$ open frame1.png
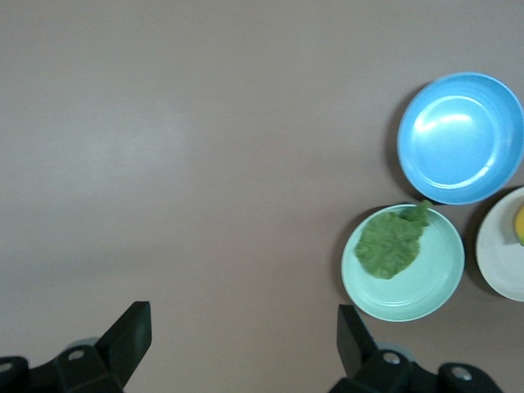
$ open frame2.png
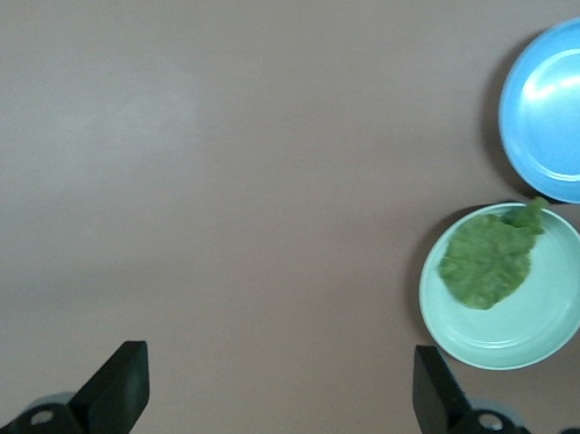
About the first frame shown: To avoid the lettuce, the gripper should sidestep left.
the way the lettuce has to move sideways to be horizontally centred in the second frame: left.
